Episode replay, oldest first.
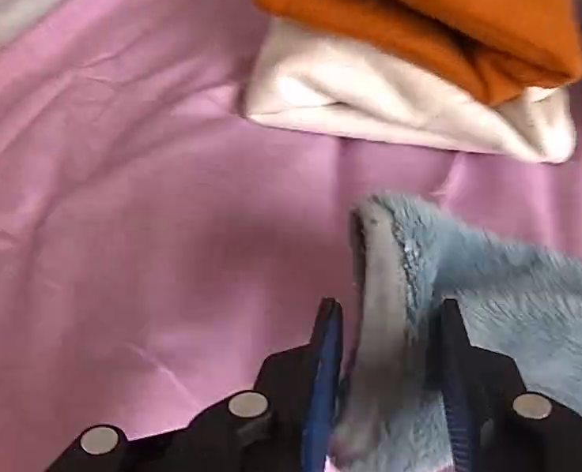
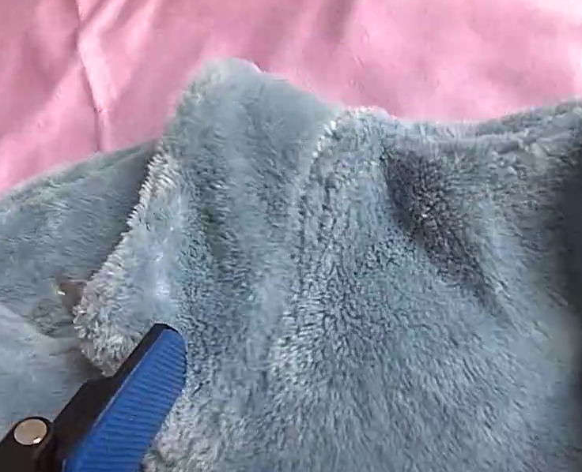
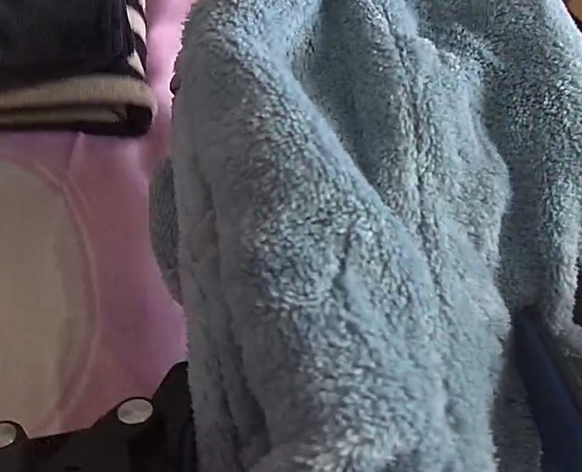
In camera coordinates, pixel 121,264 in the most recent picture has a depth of 0.206 meters.
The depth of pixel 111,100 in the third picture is 0.243 meters.
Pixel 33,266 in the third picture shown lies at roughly 0.187 meters from the camera.
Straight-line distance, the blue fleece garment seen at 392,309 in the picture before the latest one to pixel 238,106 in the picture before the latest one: 0.064 meters.
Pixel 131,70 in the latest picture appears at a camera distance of 0.247 meters.
